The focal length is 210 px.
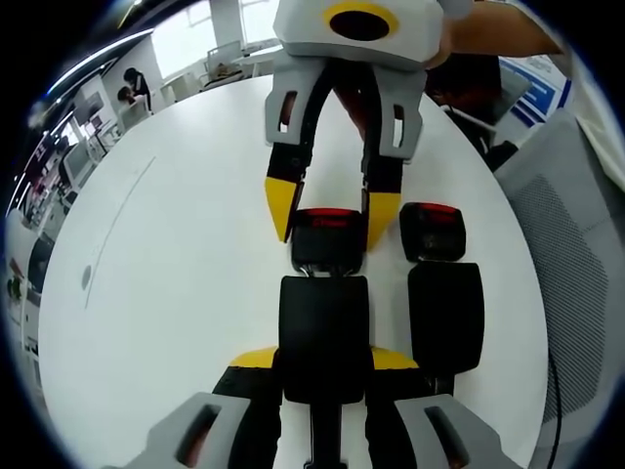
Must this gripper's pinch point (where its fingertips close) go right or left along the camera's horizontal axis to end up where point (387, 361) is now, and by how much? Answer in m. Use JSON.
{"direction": "right", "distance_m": 0.027}

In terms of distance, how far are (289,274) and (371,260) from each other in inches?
2.44

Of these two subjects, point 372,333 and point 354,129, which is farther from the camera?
point 354,129

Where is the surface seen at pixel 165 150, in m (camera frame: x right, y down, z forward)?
(-0.287, -0.181, 0.266)

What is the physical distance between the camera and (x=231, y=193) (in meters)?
0.193

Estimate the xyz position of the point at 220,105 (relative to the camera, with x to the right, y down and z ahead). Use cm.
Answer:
(-23.0, -32.7, 34.1)

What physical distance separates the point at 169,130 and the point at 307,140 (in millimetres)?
442

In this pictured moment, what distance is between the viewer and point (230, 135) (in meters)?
0.256

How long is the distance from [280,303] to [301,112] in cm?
11.3

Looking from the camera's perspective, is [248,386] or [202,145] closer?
[248,386]

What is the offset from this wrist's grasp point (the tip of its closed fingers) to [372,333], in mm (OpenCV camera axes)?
(30, -3, 11)

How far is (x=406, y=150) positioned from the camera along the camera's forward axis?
11.0 centimetres

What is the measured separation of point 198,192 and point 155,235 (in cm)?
7.0

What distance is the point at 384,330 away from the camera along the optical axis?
12.7 centimetres

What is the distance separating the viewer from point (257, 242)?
16.3 cm

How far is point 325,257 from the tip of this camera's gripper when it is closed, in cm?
5.6

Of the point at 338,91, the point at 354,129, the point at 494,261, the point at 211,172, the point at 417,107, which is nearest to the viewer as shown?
the point at 417,107

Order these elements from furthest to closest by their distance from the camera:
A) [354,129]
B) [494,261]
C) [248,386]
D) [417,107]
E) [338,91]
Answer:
[354,129]
[494,261]
[338,91]
[417,107]
[248,386]

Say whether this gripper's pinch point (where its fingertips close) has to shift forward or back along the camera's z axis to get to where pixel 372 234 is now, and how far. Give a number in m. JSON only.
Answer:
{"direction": "forward", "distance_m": 0.024}

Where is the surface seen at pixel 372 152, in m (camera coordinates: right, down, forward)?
(0.031, -0.059, 0.114)

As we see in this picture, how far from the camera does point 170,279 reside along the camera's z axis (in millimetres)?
149

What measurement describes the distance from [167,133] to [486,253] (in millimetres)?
589

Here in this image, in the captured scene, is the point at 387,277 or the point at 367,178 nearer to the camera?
the point at 367,178

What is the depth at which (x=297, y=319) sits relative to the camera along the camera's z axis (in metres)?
0.100

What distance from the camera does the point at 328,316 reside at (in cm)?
10.0

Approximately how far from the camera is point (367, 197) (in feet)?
0.413

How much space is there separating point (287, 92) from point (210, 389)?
0.207 meters
